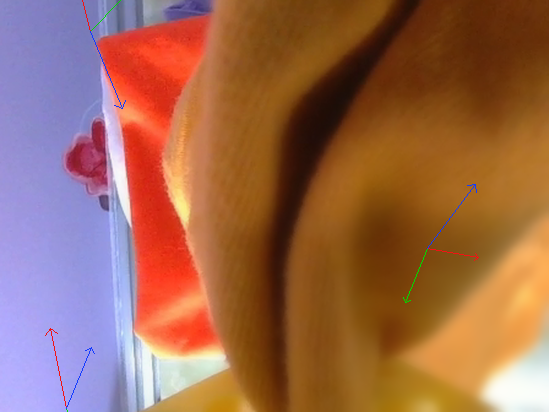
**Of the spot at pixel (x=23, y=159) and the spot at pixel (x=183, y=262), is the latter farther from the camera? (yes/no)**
No.

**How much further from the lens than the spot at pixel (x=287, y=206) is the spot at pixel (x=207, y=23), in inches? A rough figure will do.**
8 inches.

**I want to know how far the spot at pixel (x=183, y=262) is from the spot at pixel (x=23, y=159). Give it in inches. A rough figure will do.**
7 inches.

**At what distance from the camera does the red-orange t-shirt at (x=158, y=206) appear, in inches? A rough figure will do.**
11 inches.

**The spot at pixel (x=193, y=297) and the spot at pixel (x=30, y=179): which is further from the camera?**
The spot at pixel (x=30, y=179).

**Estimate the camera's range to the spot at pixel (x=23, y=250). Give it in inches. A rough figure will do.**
15 inches.

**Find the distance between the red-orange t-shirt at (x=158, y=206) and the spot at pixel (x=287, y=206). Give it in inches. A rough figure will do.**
9 inches.

